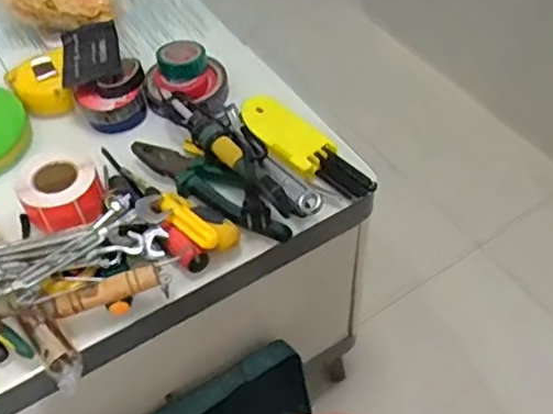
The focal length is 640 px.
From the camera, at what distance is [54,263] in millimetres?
541

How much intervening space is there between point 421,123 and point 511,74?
0.26 m

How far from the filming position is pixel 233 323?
0.73m

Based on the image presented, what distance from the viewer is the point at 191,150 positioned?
25.96 inches

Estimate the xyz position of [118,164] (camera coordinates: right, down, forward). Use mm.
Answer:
(-165, -45, 676)

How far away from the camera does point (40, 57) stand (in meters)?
0.72

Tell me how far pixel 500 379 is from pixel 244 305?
0.48 metres

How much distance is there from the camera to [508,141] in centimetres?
131.2

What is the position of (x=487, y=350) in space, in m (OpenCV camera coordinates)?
(0.333, 0.227, 0.994)

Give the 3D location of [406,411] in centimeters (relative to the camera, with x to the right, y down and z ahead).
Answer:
(19.7, 31.1, 96.4)

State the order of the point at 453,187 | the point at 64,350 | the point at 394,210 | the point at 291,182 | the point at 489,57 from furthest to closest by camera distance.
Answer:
the point at 394,210, the point at 453,187, the point at 489,57, the point at 291,182, the point at 64,350

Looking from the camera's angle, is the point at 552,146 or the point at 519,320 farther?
the point at 552,146

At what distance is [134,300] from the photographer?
0.55 metres

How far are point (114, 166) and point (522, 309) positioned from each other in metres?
0.71

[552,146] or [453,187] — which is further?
[453,187]

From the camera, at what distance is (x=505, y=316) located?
1018mm

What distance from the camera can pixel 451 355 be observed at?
3.233 ft

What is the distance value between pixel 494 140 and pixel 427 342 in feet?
1.81

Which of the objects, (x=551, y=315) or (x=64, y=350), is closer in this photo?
(x=64, y=350)

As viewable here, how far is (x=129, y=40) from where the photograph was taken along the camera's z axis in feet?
2.63

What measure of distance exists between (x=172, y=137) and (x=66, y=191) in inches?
5.83

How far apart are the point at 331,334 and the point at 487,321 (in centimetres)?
31.7

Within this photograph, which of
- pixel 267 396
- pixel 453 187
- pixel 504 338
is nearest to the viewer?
pixel 267 396
